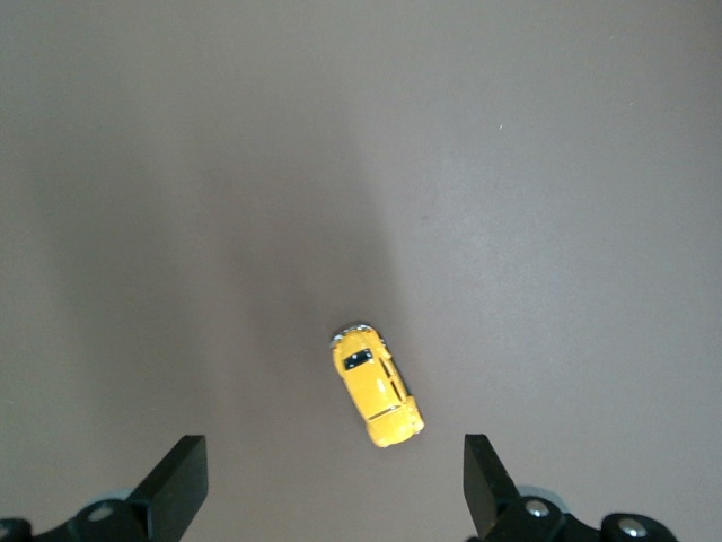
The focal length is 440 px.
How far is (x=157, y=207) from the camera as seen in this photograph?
0.398 meters

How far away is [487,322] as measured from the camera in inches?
14.80

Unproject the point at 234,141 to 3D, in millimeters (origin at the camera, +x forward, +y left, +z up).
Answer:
(384, 115, 118)

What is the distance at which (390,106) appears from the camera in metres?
0.367

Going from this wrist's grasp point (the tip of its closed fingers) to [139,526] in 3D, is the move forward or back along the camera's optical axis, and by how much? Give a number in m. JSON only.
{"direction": "back", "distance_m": 0.065}

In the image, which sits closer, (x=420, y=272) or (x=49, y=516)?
(x=420, y=272)

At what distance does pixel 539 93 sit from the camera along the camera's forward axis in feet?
1.158

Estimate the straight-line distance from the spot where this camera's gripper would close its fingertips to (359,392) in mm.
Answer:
200

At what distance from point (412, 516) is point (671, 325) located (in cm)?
28.0

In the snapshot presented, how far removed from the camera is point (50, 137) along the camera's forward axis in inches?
15.79

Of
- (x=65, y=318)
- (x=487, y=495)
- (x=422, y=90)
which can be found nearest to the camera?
(x=487, y=495)

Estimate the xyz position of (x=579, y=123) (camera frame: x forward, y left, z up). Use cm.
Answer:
(35.2, -17.4, 12.3)

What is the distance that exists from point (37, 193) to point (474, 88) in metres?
0.409

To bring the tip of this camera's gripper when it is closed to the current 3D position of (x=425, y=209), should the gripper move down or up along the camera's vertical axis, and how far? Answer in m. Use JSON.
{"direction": "up", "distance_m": 0.119}

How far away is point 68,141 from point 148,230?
11.1 centimetres

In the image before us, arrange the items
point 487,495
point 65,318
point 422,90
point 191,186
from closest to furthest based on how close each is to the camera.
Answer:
1. point 487,495
2. point 422,90
3. point 191,186
4. point 65,318

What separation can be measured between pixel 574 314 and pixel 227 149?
33.2cm

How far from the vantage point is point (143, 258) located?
0.404m

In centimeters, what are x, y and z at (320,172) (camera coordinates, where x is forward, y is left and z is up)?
(37.9, 3.8, 9.0)

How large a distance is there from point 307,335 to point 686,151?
347 millimetres

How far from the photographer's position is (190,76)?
382 mm

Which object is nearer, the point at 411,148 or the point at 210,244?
the point at 411,148

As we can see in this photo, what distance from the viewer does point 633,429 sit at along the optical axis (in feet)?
1.216

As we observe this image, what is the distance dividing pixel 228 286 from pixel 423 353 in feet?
0.610

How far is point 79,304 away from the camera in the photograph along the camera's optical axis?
41.5 cm

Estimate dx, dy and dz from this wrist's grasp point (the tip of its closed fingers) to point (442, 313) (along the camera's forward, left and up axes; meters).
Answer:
(0.215, -0.078, 0.030)

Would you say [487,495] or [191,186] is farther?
[191,186]
